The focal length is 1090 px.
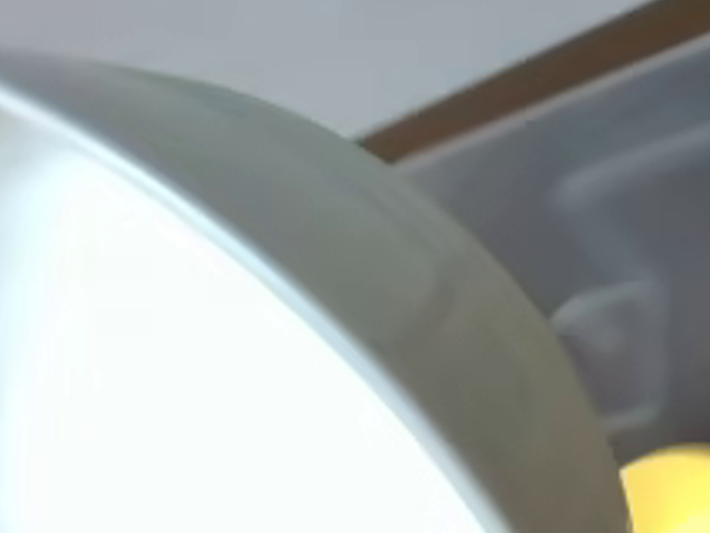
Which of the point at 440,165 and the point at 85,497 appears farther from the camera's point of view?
the point at 440,165

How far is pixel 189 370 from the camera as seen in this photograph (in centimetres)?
12.4

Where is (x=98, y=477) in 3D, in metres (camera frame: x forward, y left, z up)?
(0.135, 0.028, -0.024)

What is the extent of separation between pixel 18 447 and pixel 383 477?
0.151 ft

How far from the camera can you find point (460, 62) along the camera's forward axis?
70.1 cm

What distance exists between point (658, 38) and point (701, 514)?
0.319m

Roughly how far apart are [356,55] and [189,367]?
607 mm

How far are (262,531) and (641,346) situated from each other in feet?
1.395

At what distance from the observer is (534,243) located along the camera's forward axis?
20.35 inches

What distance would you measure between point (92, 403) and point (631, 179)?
35.8 centimetres

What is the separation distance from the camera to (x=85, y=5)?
0.715 m

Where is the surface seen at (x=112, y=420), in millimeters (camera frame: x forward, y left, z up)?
(132, 26, -17)

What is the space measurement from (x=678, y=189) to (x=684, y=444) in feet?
0.389

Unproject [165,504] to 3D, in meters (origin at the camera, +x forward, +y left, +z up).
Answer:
(0.132, 0.021, -0.027)

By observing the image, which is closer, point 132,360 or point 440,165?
point 132,360

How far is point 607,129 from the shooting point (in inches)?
16.88

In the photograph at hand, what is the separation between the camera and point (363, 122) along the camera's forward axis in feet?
2.549

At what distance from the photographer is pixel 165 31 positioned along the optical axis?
72.6 centimetres

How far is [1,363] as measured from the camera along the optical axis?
0.445ft

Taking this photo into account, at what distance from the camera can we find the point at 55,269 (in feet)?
0.417
